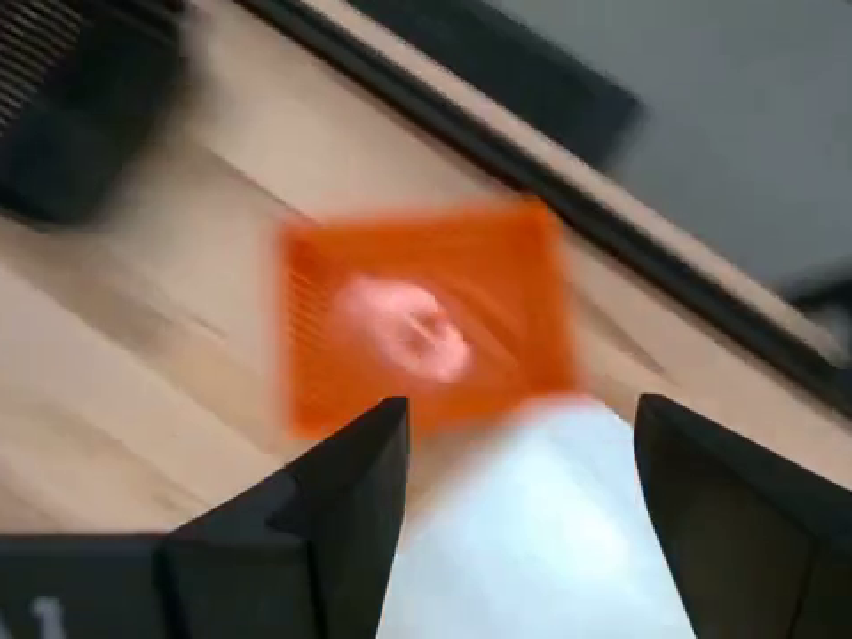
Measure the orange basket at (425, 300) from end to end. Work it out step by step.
True size ≈ 16.3 cm
Edges: (285, 335), (565, 306)
Size in pixels = sqrt((565 - 285)^2 + (335 - 306)^2) = 281 px
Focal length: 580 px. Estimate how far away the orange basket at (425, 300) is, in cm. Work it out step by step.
Depth = focal length * true size / size in pixels = 580 * 16.3 / 281 = 33.6 cm
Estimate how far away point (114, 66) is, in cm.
37.8
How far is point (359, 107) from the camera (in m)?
0.399
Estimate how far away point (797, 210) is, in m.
1.172
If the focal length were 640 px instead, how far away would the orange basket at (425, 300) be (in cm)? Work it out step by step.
Depth = focal length * true size / size in pixels = 640 * 16.3 / 281 = 37.1 cm
